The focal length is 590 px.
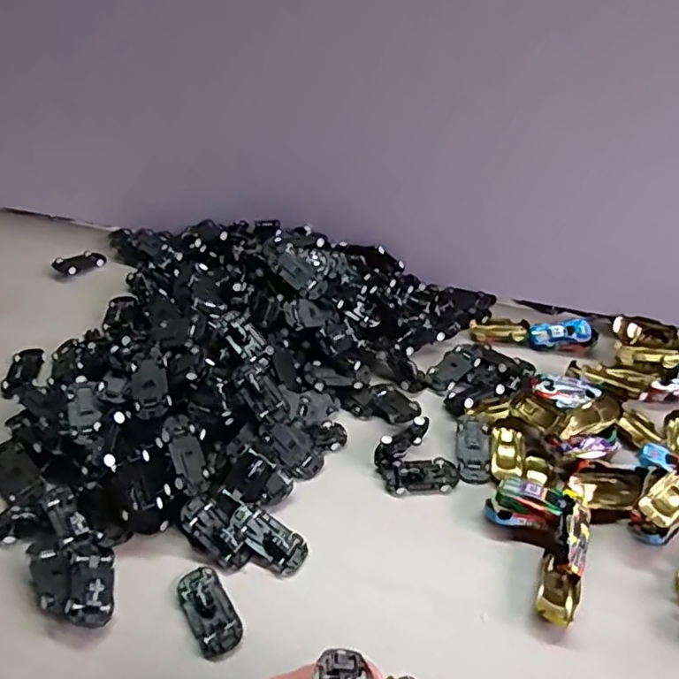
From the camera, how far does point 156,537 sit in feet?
1.546

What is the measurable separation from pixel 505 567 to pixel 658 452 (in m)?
0.170

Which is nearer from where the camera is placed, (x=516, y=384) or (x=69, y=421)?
(x=69, y=421)

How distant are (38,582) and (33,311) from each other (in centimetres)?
34.3

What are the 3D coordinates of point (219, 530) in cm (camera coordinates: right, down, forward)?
(-9.4, 14.9, 46.1)

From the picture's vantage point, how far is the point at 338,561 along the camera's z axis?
0.465m

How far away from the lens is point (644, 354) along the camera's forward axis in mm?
616

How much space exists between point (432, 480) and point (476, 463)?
4.4 cm

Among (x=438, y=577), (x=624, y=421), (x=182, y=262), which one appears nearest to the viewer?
(x=438, y=577)

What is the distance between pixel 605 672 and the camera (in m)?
0.405

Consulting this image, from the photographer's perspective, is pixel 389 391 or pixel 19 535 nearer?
pixel 19 535

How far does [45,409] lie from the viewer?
1.772ft

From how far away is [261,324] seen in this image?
56.9cm

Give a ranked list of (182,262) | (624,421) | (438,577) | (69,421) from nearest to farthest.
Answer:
(438,577) < (69,421) < (624,421) < (182,262)

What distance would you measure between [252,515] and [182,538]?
0.060 metres

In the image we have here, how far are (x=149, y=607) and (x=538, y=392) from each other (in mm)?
383

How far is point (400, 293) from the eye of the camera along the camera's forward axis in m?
0.659

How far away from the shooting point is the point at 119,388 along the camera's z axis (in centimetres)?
51.7

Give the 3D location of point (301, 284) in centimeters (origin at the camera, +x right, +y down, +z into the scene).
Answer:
(-3.8, -5.6, 59.1)

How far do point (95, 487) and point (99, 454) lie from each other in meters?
0.026

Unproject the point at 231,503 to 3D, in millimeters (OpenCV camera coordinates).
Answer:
(-89, 134, 481)

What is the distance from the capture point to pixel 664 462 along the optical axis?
0.494m

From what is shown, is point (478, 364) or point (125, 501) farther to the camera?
point (478, 364)
